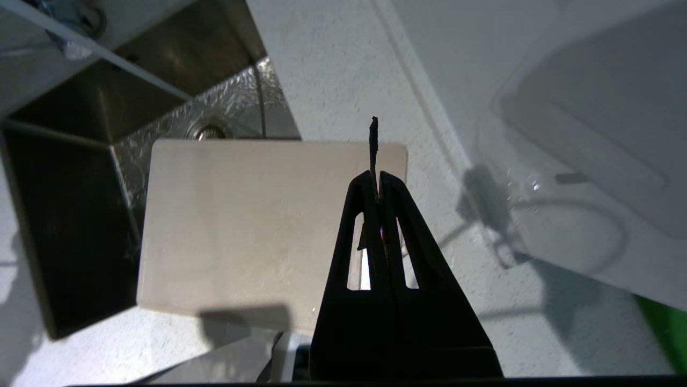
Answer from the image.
[INFO] nearer of the point at (620, 341) and the point at (218, 145): point at (620, 341)
[INFO] front-most of the point at (358, 34), the point at (594, 334): point at (594, 334)
[INFO] nearer to lens (the point at (107, 123) / the point at (247, 293)): point at (247, 293)
[INFO] depth reading for the point at (197, 156) (centimeters): 49.6
[INFO] true distance the point at (594, 334) to the point at (197, 156) (centimeters): 54.1
